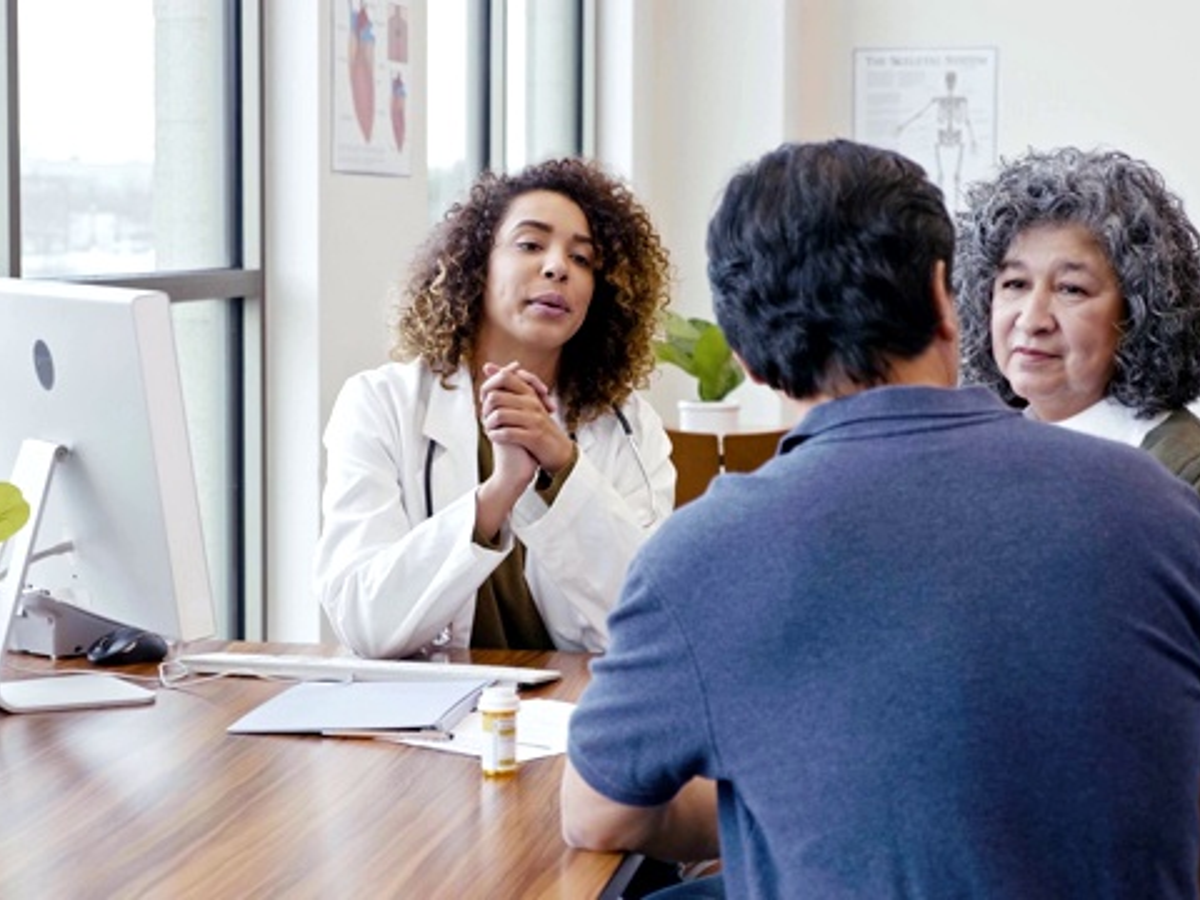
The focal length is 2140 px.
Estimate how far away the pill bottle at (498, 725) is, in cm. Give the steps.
Endpoints: (498, 684), (498, 777)
Physical size ≈ 9.3 cm
Size in pixels = 777 − 684 = 93 px
Depth = focal length × physical size / size in pixels = 2140 × 9.3 / 93 = 214.0 cm
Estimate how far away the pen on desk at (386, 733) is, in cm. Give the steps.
Endpoints: (320, 733), (452, 735)
Physical size ≈ 14.3 cm
Size in pixels = √((452 − 320)² + (735 − 733)²) = 132 px
Depth = focal length × physical size / size in pixels = 2140 × 14.3 / 132 = 231.8 cm
